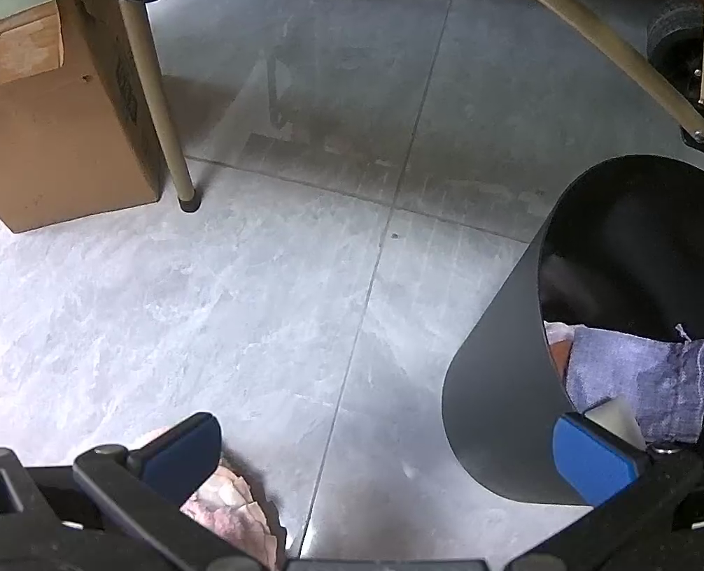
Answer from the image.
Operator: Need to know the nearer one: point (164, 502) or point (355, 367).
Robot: point (164, 502)
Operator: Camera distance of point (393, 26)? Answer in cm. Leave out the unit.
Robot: 70.9
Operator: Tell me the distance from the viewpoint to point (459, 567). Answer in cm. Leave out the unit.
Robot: 6.0
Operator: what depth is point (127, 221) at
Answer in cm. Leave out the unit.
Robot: 56.4
